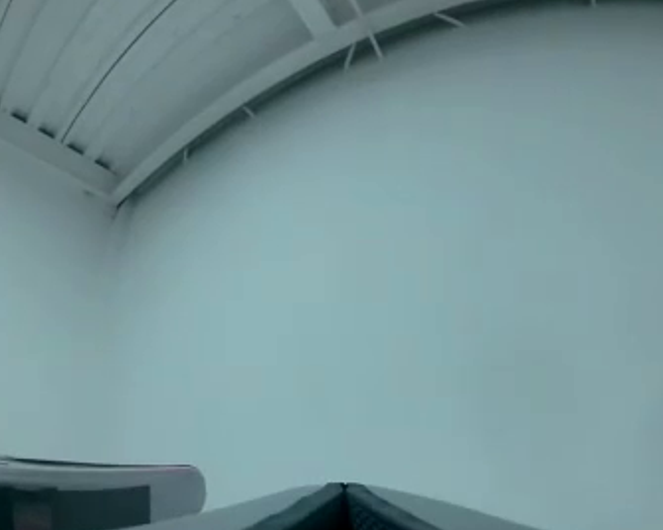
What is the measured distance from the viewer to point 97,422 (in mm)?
1273

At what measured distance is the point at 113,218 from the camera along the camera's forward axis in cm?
198.4

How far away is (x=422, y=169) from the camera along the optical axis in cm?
87.1

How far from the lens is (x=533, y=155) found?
715mm

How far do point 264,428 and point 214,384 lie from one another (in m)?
0.268

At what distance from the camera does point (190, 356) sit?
3.392 ft

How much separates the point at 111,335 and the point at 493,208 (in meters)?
1.906

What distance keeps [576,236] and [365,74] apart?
3.601 feet

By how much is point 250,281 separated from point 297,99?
943 mm

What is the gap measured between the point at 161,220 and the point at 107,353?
0.805m

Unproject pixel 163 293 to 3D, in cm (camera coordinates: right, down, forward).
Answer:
(-78.3, 10.7, 131.5)

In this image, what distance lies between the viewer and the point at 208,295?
1.119 m

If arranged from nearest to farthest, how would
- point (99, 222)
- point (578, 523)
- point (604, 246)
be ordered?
point (578, 523)
point (604, 246)
point (99, 222)

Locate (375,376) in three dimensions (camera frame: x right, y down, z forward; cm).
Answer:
(10.2, 26.1, 66.2)

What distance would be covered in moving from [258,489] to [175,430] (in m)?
0.455

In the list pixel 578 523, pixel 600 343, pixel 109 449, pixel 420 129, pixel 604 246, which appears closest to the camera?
pixel 578 523

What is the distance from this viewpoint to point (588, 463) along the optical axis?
36.0 cm

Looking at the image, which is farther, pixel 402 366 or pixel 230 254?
pixel 230 254

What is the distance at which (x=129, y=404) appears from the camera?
115.1 cm

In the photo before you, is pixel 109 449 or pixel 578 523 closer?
pixel 578 523

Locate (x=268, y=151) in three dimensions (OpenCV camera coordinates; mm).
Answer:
(-278, -505, 1328)

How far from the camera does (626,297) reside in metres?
0.461
